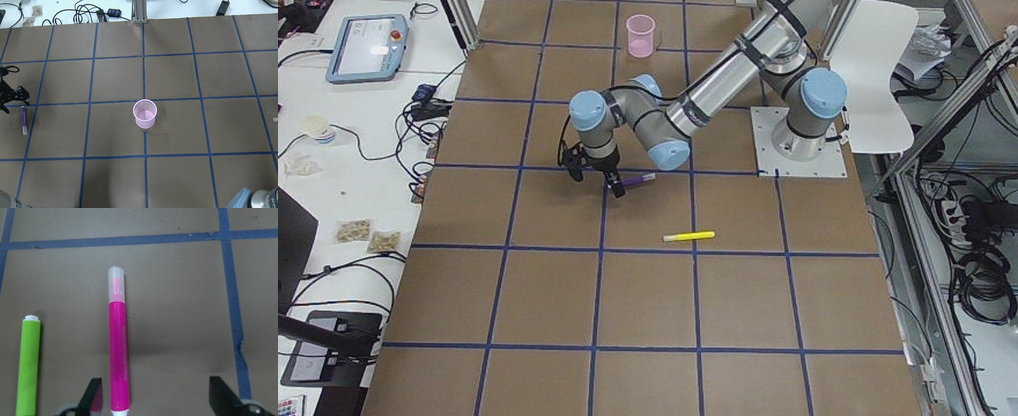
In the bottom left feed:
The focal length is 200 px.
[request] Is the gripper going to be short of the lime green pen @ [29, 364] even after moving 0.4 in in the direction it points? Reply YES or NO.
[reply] YES
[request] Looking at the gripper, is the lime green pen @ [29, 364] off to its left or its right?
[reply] left
